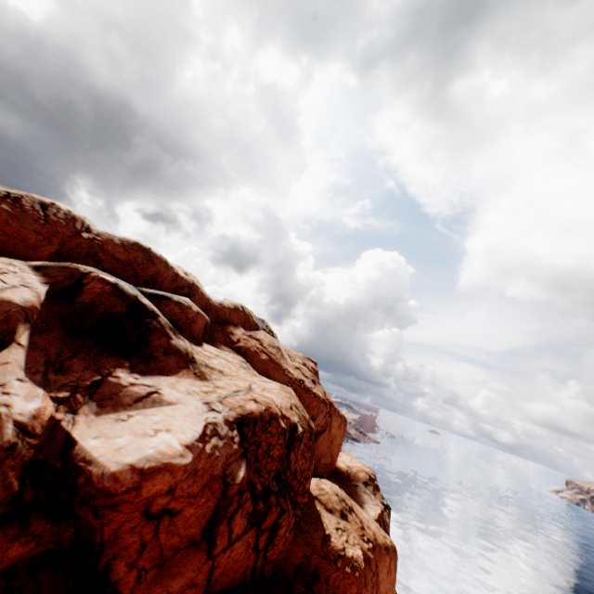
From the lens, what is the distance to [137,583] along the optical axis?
11.0 metres

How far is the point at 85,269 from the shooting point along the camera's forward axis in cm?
1858

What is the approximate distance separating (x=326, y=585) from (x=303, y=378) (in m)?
18.8

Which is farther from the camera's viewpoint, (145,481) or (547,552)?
(547,552)

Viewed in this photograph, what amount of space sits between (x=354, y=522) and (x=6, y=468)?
77.4 ft

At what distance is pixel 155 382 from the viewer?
55.3 feet

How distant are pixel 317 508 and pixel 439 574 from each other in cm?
5012

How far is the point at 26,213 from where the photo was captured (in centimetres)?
2084

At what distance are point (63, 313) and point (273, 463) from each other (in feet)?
48.5

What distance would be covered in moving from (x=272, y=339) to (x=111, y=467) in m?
26.4

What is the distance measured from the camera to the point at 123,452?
11.7 m

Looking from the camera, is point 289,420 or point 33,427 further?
point 289,420

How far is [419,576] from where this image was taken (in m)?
49.3

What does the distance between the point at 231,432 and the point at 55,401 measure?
318 inches

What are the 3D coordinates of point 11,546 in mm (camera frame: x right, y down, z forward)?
(-9144, 7984, 9516)

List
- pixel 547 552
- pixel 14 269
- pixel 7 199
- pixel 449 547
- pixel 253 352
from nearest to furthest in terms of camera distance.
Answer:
pixel 14 269
pixel 7 199
pixel 253 352
pixel 449 547
pixel 547 552

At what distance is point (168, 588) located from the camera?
11.6 meters

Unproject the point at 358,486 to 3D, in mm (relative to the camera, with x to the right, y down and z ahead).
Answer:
(7884, 24244, 37938)

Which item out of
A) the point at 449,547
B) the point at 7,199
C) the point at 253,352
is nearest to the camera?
the point at 7,199

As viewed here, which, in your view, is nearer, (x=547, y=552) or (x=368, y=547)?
(x=368, y=547)

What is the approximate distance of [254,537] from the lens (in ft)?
49.3

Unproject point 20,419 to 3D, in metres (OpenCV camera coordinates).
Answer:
(-10.20, 4.51, 10.98)

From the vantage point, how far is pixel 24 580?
976cm
